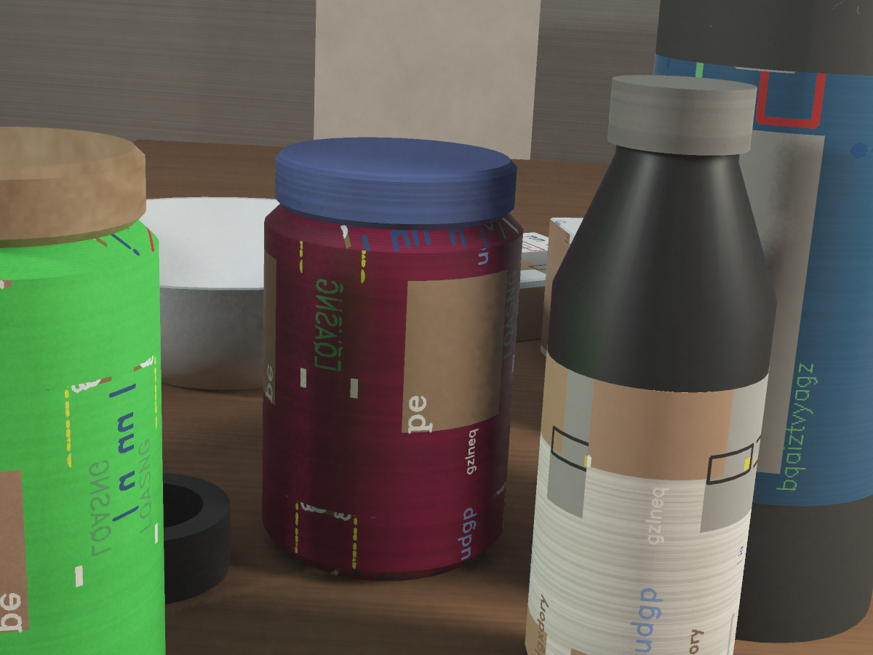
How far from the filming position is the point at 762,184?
30.7 centimetres

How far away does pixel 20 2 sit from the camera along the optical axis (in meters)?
2.93

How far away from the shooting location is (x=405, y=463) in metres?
0.35

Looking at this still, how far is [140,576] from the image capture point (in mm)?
268

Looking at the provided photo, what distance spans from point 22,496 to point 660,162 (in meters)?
0.14

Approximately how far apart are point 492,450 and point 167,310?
0.15m

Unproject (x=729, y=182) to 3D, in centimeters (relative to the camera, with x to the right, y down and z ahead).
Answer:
(6.0, -3.0, 26.1)

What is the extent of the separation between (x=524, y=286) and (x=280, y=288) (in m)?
0.25

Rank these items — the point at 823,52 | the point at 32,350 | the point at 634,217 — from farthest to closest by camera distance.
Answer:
the point at 823,52 > the point at 634,217 > the point at 32,350

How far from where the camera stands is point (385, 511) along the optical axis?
1.147 feet

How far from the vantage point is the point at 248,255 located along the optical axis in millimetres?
609

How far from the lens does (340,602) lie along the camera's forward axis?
13.74 inches

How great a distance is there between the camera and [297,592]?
354mm

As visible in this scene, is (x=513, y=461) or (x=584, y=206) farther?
(x=584, y=206)

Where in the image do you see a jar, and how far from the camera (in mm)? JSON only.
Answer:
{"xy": [388, 354], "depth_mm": 336}

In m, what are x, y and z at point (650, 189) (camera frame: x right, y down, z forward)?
(0.044, -0.028, 0.259)

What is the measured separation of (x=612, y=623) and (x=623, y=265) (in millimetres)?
79

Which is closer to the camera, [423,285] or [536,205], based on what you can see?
[423,285]
